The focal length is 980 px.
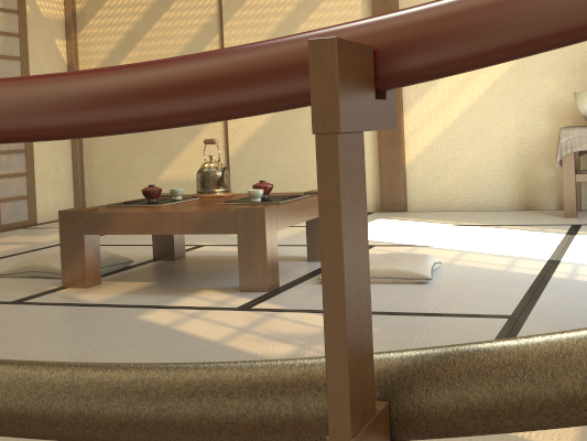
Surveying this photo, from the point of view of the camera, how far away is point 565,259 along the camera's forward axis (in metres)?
4.62

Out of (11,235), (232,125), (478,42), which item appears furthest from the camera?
(232,125)

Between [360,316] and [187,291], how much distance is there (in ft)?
11.5

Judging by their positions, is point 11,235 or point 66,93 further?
point 11,235

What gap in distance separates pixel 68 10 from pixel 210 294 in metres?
4.93

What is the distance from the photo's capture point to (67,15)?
27.0 ft

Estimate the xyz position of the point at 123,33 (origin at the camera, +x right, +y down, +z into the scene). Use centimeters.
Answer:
(-144, -159, 818)

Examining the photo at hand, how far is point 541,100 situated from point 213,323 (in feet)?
14.2

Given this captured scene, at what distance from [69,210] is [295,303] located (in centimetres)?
123

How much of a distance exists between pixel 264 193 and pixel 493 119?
312 cm

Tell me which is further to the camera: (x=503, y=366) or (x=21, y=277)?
(x=21, y=277)

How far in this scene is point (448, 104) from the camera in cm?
729

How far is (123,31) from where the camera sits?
8181 mm

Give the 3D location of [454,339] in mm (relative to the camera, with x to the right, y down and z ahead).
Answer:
(495, 363, 3066)

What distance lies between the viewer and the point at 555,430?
2.15 metres

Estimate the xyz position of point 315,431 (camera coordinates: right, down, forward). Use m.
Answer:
(0.02, 0.16, 0.77)

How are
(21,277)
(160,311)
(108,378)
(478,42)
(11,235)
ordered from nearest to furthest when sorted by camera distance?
(478,42) → (108,378) → (160,311) → (21,277) → (11,235)

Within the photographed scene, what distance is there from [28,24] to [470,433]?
7.57m

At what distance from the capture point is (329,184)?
0.65 m

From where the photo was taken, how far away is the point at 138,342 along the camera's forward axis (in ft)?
10.5

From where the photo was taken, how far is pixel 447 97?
7.29m

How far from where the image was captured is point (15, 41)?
743cm

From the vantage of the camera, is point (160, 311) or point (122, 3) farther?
point (122, 3)
